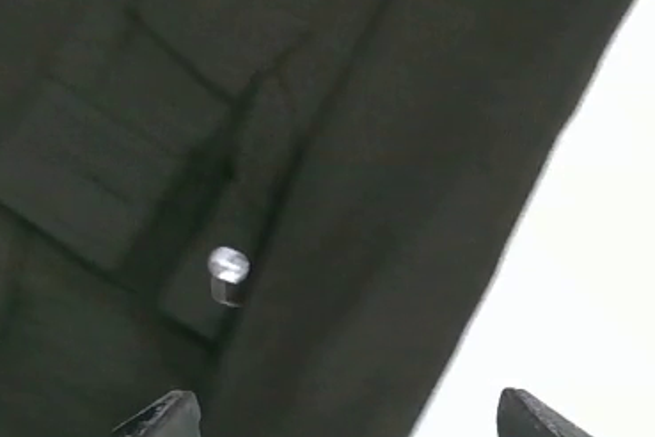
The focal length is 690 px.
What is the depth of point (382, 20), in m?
0.256
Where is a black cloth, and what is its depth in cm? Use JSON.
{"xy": [224, 127], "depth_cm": 26.0}
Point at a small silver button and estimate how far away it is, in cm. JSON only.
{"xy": [228, 269], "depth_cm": 24.6}
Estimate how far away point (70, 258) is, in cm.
27.2
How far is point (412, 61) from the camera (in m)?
0.257
